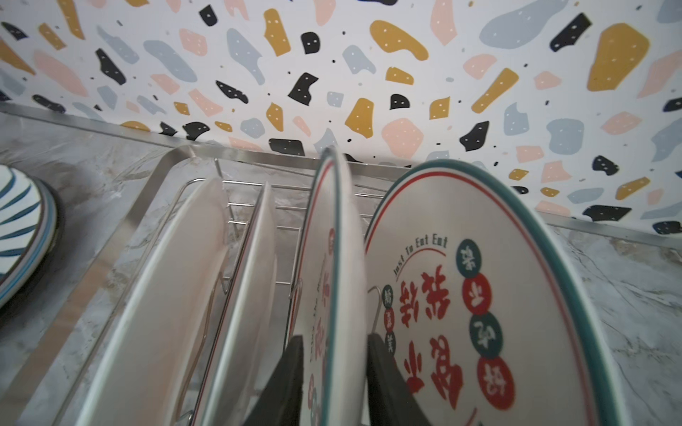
Q: nearer the camera? the spot at pixel 579,208 or the spot at pixel 601,169
A: It's the spot at pixel 601,169.
Q: How much distance separates the camera from the spot at pixel 96,83?
A: Somewhere near 35.0 cm.
Q: How far from the camera would you say the spot at pixel 523,221 is?
A: Roughly 8.4 cm.
Q: How far off is the spot at pixel 444,64 from the spot at pixel 93,354?
A: My estimate is 43.6 cm.
Q: Quick check: how far is the spot at pixel 601,169 from the spot at pixel 523,221?
A: That's roughly 37.4 cm.
Q: the spot at pixel 444,64 or the spot at pixel 194,134 nearer to camera
A: That's the spot at pixel 444,64.
